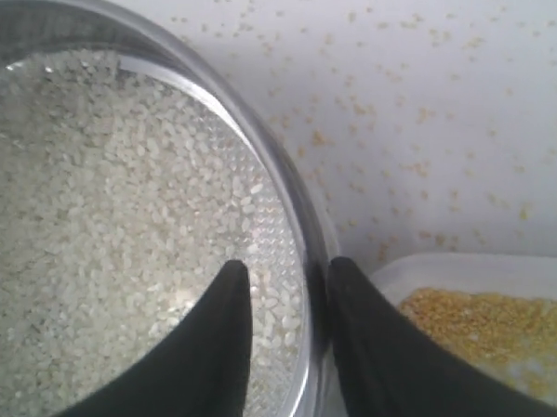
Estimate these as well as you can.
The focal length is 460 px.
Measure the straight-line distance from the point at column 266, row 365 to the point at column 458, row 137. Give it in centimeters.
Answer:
9.6 cm
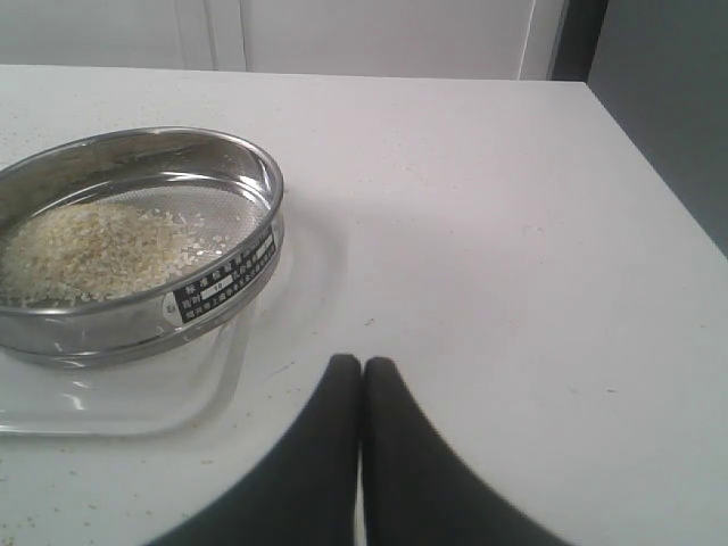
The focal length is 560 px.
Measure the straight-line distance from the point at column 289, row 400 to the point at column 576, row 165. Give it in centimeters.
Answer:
35.5 cm
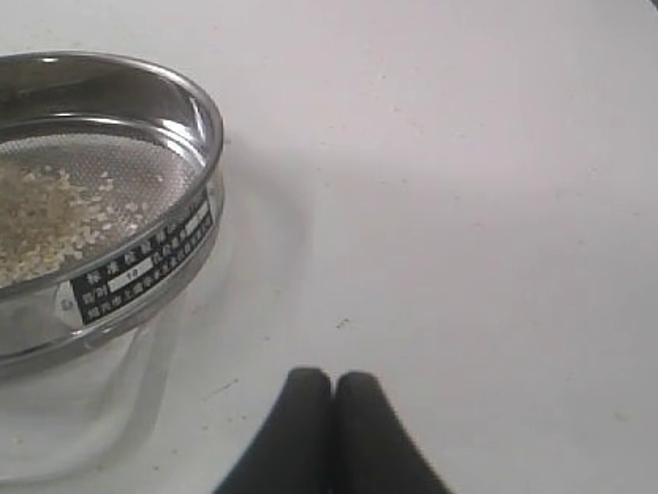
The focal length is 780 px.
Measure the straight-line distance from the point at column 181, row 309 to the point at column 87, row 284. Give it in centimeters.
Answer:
6.9 cm
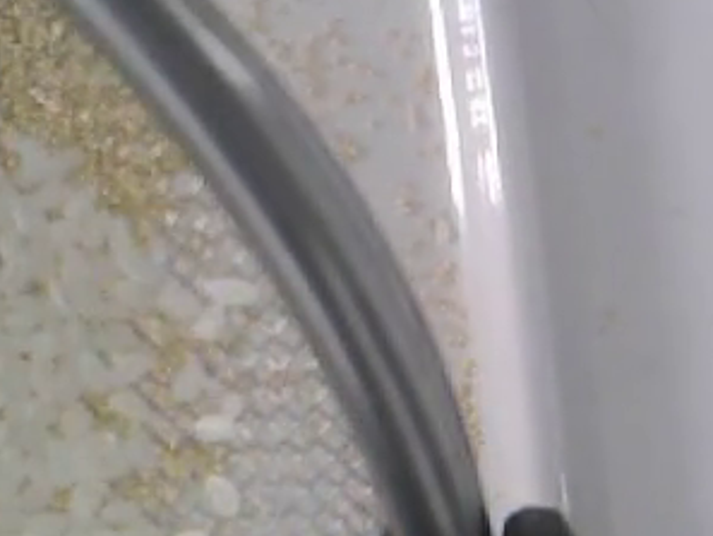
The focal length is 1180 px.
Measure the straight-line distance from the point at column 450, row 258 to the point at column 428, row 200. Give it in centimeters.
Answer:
1.2 cm
